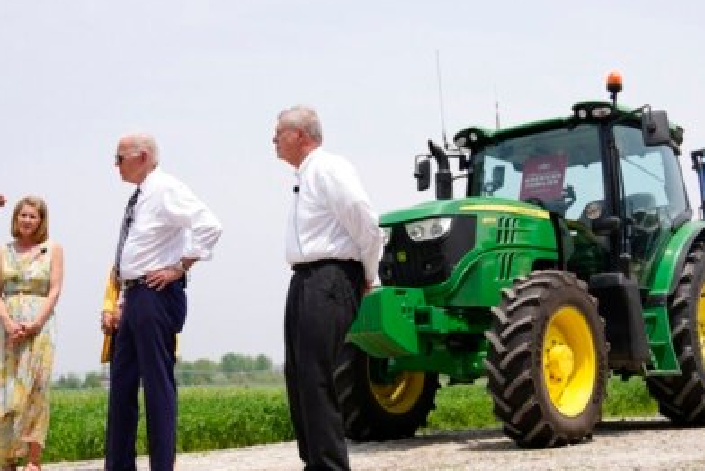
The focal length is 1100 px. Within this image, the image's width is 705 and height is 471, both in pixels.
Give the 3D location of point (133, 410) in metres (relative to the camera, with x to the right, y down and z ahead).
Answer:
(-1.17, 0.94, 6.00)

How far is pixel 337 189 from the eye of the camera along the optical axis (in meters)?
5.37

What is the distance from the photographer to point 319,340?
17.5ft

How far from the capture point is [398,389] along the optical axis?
9181 mm

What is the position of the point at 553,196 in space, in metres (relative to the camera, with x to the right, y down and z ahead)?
(1.62, -0.31, 8.80)

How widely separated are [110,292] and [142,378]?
105 centimetres

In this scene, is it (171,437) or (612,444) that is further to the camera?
(612,444)

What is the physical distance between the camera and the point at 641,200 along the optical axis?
354 inches

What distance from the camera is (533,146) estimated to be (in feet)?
29.5

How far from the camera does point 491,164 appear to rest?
9.16 meters

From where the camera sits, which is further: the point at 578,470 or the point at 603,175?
the point at 603,175

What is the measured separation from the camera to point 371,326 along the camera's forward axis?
272 inches

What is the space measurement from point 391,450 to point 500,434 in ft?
5.42

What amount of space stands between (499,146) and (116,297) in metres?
3.82

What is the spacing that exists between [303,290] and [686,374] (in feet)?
14.7

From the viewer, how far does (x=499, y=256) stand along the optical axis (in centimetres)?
794

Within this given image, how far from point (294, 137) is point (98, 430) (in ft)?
17.4

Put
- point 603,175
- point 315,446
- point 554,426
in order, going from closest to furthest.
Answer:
point 315,446
point 554,426
point 603,175

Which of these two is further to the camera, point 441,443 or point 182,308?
point 441,443

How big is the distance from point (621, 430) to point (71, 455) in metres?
4.68

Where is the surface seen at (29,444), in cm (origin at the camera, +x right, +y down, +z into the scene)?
(-210, 136, 733)

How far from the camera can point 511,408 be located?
23.4 feet

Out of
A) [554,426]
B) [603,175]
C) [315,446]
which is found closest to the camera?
[315,446]
